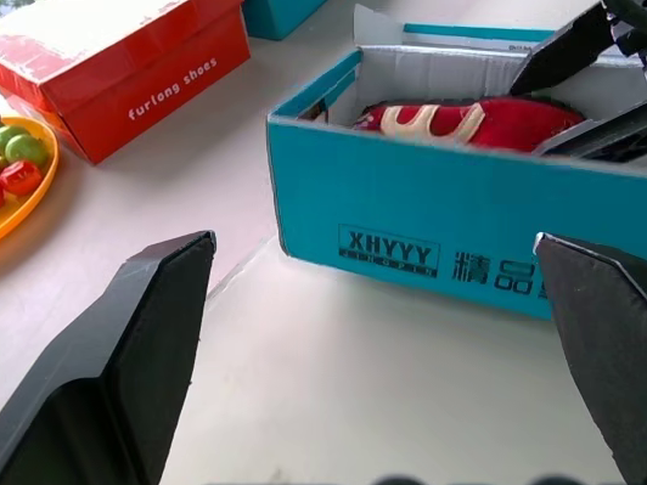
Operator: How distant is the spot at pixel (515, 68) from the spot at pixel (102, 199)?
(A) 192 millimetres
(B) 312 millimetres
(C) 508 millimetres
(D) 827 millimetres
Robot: (B) 312 millimetres
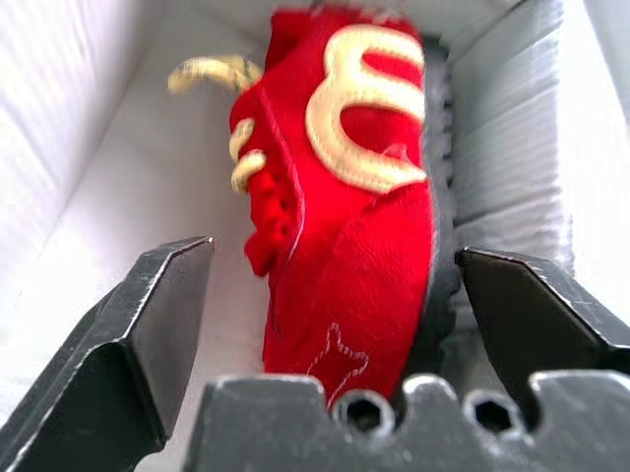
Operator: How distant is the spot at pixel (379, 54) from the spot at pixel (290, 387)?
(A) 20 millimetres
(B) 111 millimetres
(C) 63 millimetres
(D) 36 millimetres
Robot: (B) 111 millimetres
